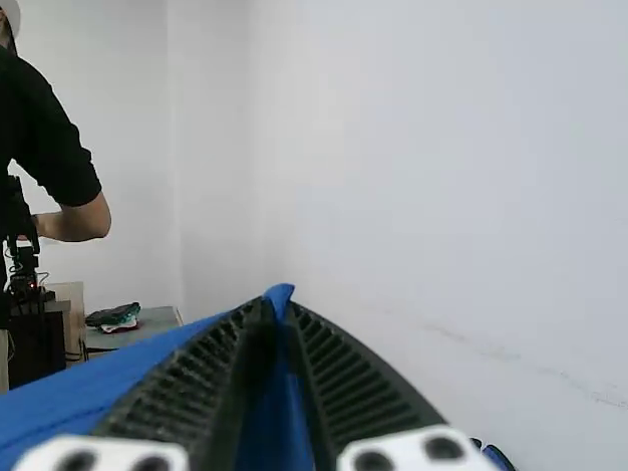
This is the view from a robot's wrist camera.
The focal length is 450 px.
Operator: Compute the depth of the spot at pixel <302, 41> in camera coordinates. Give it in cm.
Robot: approximately 83.2 centimetres
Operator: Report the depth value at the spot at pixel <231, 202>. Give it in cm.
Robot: approximately 118.4 centimetres
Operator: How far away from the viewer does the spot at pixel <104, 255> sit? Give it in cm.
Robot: approximately 151.5 centimetres
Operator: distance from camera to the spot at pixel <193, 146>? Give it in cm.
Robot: approximately 135.1 centimetres
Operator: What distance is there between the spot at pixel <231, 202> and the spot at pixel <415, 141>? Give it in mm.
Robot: approximately 667 millimetres
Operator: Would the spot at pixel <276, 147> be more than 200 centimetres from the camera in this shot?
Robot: no
